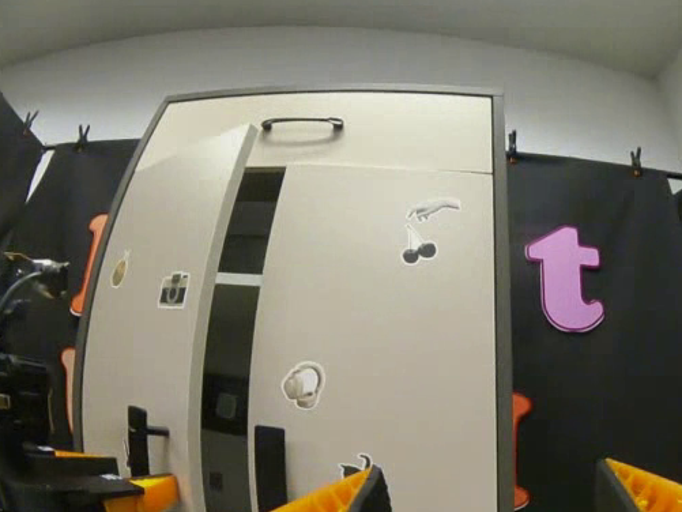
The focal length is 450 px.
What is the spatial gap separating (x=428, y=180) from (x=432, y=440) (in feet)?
1.12

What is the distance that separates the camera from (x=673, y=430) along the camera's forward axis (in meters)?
0.68

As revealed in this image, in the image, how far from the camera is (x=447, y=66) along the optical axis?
200.3cm

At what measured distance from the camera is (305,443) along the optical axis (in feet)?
1.32

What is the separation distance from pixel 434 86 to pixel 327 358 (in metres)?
0.47

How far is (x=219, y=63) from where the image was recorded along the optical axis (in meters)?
2.10

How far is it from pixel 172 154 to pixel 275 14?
1.93 meters

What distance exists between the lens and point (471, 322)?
1.431 ft

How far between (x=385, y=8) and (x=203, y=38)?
107.5 cm

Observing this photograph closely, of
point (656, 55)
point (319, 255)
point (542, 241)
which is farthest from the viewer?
point (656, 55)

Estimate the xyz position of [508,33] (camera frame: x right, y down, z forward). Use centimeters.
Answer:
(80.4, -139.9, 196.4)

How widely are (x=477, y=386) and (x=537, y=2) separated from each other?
2.20 metres

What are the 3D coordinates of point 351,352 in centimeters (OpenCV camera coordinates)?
(0.8, 11.1, 44.0)

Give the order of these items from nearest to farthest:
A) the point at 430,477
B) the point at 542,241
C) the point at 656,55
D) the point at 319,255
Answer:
the point at 430,477 < the point at 319,255 < the point at 542,241 < the point at 656,55

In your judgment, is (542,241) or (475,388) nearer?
(475,388)

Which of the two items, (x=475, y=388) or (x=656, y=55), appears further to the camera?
(x=656, y=55)

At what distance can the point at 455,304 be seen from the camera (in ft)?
1.47

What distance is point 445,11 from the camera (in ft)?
6.21

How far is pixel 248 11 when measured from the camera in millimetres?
2016

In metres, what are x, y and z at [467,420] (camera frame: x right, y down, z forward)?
(0.117, 0.187, 0.394)

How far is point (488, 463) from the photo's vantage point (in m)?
0.37

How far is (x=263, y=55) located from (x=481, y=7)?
1.16 meters

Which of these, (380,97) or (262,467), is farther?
(380,97)
